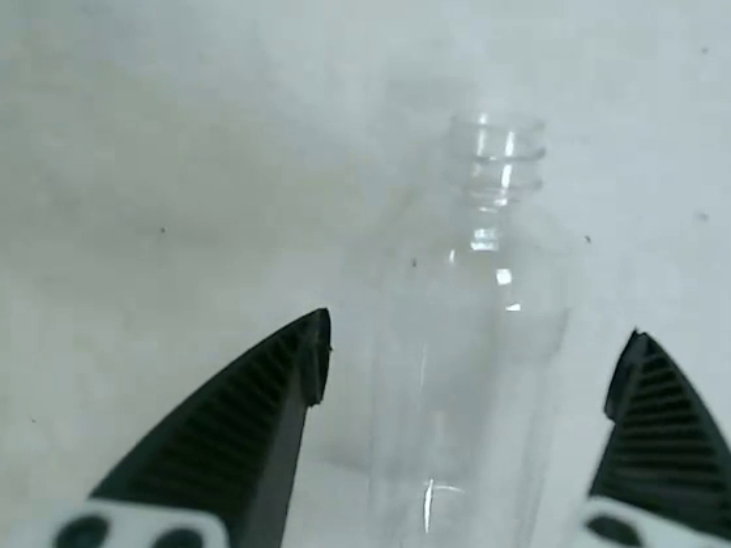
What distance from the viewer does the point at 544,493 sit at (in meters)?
0.175

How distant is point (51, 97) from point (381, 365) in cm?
10.5

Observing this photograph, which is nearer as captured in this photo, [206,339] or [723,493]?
[723,493]

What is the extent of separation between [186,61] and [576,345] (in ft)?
0.397

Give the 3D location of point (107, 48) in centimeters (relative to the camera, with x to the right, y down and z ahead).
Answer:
(-5.9, -5.2, 13.6)

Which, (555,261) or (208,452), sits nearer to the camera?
(208,452)

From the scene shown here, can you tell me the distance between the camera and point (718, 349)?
156 millimetres

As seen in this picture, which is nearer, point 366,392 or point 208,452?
point 208,452

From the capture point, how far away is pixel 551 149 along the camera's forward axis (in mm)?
139

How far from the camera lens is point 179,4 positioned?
132 mm

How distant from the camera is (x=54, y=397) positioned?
171 millimetres

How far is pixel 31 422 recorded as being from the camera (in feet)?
0.571

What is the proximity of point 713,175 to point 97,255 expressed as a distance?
0.154 meters

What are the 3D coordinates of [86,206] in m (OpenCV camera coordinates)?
(-0.070, -0.017, 0.150)

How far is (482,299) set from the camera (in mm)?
153

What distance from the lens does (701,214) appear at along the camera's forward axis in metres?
0.143

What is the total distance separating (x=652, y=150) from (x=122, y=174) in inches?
5.04
